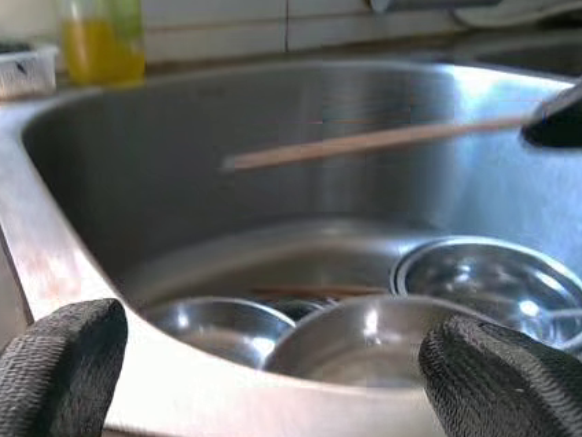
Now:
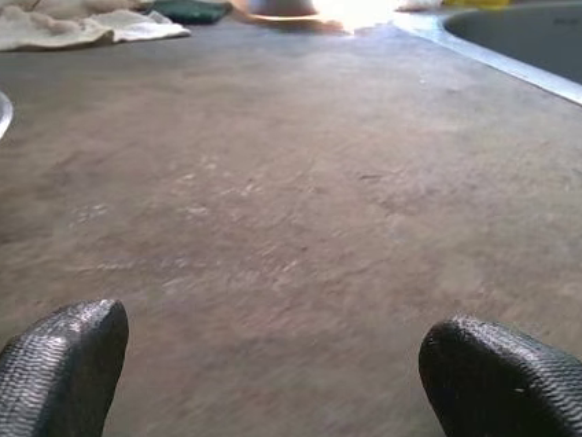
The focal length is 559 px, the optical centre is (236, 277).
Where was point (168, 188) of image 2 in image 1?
out of view
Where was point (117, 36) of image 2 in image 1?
out of view
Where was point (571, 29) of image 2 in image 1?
[219, 100]
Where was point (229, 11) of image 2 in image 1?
out of view
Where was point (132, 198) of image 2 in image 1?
out of view
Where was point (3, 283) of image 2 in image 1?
out of view
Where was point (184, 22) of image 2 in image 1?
out of view
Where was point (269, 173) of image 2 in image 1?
out of view
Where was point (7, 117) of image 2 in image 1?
out of view
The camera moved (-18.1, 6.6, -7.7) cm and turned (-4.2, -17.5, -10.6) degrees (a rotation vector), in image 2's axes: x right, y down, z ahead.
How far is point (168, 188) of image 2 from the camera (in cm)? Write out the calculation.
Match in image 1: out of view, so can't triangulate
Depth ≈ 22.2 cm
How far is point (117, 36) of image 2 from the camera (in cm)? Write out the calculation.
Match in image 1: out of view, so can't triangulate
Depth ≈ 48.9 cm
